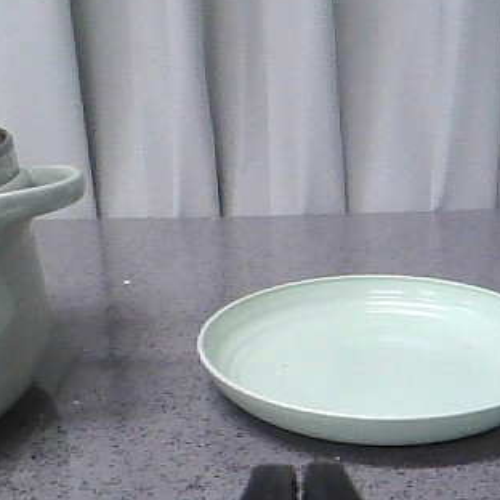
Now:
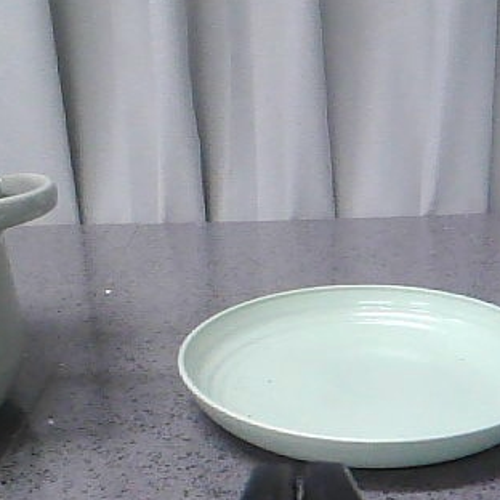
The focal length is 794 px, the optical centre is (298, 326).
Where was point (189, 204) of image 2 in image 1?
[204, 199]
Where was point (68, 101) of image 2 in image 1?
[86, 99]
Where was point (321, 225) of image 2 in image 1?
[333, 219]
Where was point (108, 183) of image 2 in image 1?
[125, 178]
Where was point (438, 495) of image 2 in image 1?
[446, 471]
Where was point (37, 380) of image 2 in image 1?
[62, 364]
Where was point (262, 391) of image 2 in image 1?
[277, 375]
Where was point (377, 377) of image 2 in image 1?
[388, 362]
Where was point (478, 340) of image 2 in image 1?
[485, 327]
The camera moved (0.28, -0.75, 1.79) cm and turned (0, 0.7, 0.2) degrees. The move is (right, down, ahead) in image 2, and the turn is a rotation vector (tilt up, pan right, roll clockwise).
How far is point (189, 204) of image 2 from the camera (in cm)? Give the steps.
Same point in image 1: (204, 199)
Lens distortion: small
Corrected for the turn = (204, 199) rotated by (0, -0.7, -0.2) degrees = (194, 199)
Shift in x = 194 - 189 = 5 px, too small to triangulate
Depth by eye ≈ 78.8 cm
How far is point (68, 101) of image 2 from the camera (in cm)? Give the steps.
Same point in image 1: (86, 99)
Lens distortion: small
Corrected for the turn = (86, 99) rotated by (0, -0.7, -0.2) degrees = (75, 99)
Shift in x = 75 - 68 = 7 px, too small to triangulate
Depth by eye ≈ 75.2 cm
